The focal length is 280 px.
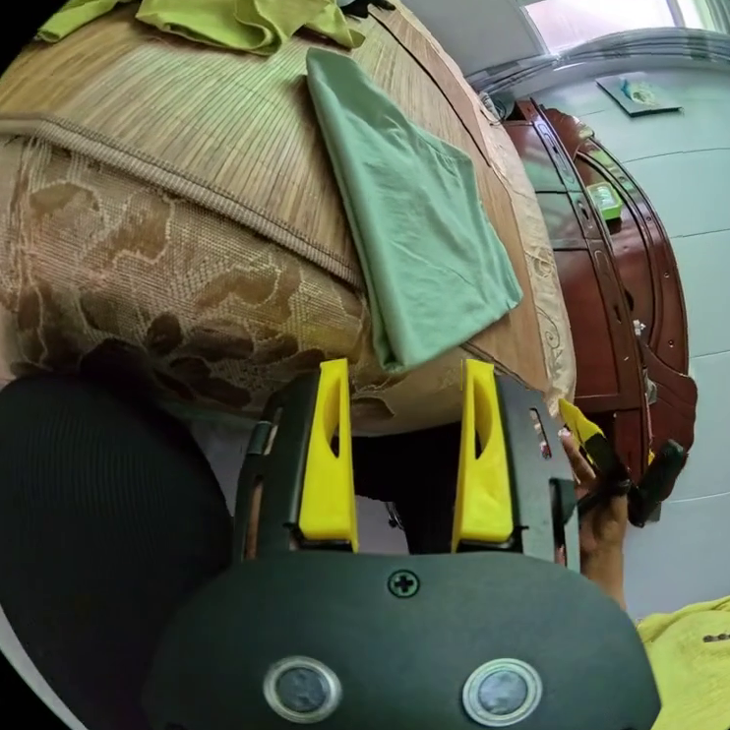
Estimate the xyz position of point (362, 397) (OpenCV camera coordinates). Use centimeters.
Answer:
(-0.5, 5.3, 44.9)

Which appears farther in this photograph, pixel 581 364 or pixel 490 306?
pixel 581 364

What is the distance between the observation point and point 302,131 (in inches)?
11.82

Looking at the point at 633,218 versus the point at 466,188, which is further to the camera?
the point at 633,218

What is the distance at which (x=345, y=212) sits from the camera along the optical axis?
0.337 metres

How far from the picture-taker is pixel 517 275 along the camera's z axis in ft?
3.735

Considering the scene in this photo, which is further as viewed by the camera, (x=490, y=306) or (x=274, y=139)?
(x=490, y=306)

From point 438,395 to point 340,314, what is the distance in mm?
300

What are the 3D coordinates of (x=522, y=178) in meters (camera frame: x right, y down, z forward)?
(1.253, -1.573, 1.739)

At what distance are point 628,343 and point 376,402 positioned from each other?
189.9 cm

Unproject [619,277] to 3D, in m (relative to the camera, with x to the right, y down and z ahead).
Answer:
(1.799, -0.648, 1.379)

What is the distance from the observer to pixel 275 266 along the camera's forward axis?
0.264m

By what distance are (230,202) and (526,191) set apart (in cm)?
236.9

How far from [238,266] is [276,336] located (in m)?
0.086

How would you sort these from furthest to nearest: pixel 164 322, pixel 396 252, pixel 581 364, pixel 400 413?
pixel 581 364, pixel 400 413, pixel 396 252, pixel 164 322

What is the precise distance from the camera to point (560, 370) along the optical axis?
1301 mm

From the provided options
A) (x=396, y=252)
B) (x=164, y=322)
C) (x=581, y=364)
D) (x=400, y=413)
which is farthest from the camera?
(x=581, y=364)

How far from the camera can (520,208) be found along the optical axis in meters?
1.587

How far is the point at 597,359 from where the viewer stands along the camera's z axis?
1364 millimetres

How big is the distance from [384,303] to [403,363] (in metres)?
0.082

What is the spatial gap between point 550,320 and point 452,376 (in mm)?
1287

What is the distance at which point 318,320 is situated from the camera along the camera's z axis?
12.21 inches

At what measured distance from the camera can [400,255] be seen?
0.391 meters
